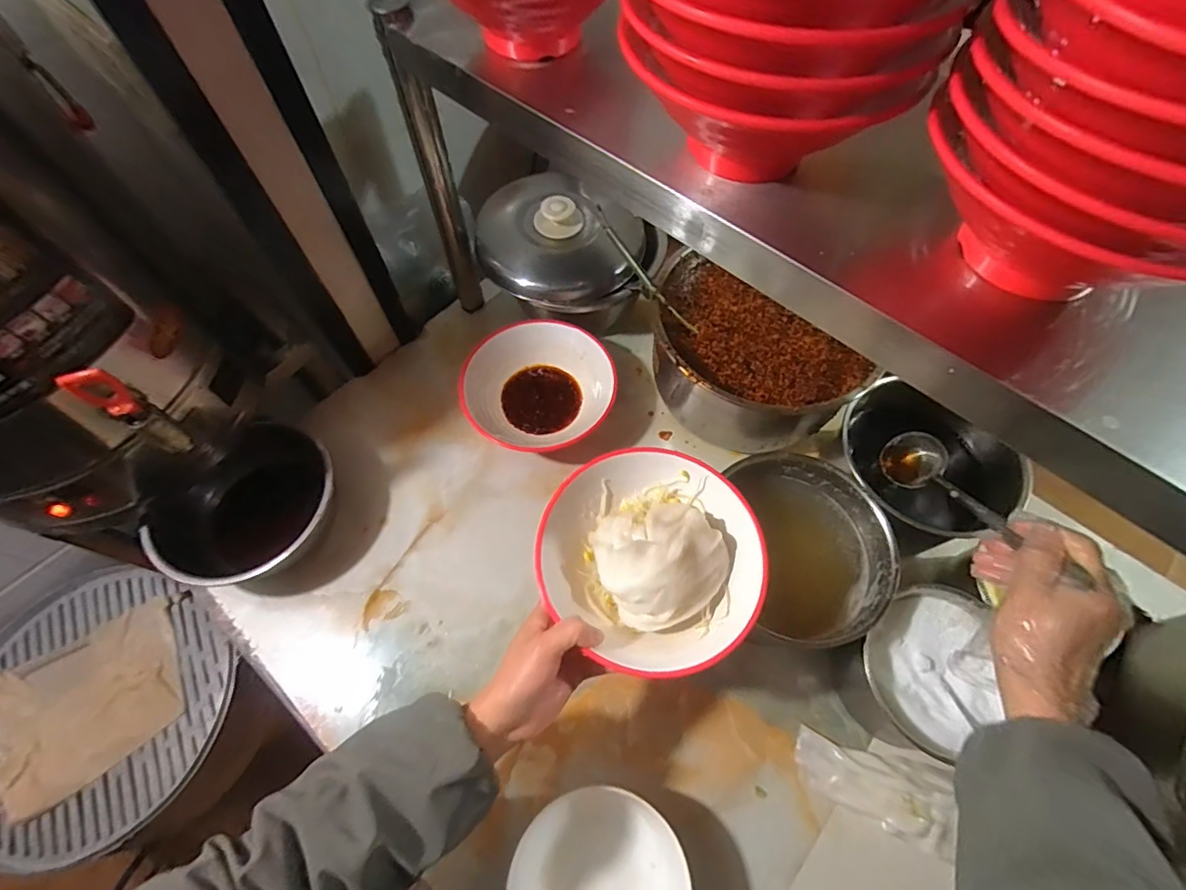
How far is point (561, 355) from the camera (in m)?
0.681
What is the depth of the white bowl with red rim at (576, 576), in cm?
46.7
